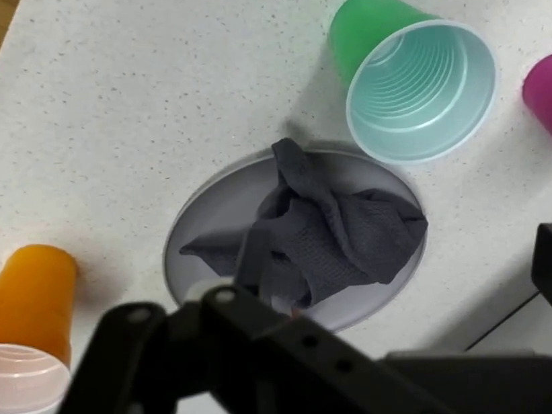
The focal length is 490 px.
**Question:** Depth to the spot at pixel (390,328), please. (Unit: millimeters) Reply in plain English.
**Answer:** From where the picture was taken, the spot at pixel (390,328) is about 617 mm away.

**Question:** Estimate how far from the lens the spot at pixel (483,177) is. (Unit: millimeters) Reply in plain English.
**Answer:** Measured from the camera, the spot at pixel (483,177) is 478 mm away.

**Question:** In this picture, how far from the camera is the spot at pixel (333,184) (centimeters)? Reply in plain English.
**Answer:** The z-distance from the camera to the spot at pixel (333,184) is 45.2 cm.

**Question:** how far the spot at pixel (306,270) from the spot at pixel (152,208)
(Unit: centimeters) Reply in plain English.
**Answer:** Straight-line distance, the spot at pixel (306,270) to the spot at pixel (152,208): 14.9 cm.

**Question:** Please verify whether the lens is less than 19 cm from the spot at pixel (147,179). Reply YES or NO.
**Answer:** NO

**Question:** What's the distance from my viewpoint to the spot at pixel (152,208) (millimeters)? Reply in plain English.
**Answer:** From where the picture was taken, the spot at pixel (152,208) is about 447 mm away.

